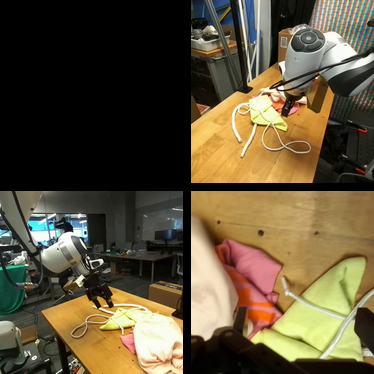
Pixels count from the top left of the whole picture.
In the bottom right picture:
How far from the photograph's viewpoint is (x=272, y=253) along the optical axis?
0.298 metres

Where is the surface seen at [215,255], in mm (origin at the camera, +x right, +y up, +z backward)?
(-95, 38, -278)

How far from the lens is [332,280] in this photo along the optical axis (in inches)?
10.11

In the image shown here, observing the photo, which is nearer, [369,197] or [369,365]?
[369,365]

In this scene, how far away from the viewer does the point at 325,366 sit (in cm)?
9.3

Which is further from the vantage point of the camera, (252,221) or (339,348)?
(339,348)

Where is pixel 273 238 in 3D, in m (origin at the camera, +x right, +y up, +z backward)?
(-0.013, 0.062, -0.285)

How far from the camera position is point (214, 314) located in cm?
28.4

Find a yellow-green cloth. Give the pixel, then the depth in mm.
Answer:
[312, 321], 306 mm

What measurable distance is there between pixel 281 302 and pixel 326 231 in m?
0.135

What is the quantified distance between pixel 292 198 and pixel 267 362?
0.217 meters

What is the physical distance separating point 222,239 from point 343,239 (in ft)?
0.592

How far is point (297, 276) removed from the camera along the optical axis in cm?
30.2

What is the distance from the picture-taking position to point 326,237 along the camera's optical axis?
26.1 cm

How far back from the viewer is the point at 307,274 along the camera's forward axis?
295mm

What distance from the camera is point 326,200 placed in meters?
0.241

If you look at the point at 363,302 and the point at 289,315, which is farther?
the point at 289,315

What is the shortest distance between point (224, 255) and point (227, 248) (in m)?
0.011
